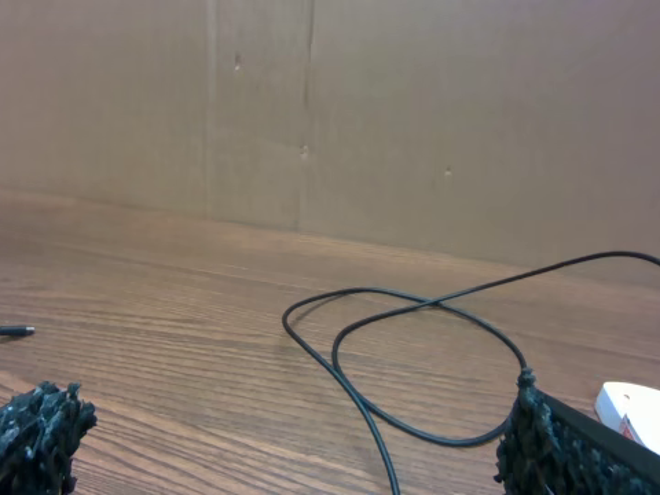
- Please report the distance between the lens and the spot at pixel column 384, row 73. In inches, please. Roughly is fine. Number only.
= 22
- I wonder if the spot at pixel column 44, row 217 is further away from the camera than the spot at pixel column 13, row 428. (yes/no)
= Yes
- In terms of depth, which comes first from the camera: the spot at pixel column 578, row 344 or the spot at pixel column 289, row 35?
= spot at pixel column 578, row 344
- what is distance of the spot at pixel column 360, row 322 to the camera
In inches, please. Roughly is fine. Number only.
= 18
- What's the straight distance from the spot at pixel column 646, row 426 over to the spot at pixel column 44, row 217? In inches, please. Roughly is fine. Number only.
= 29
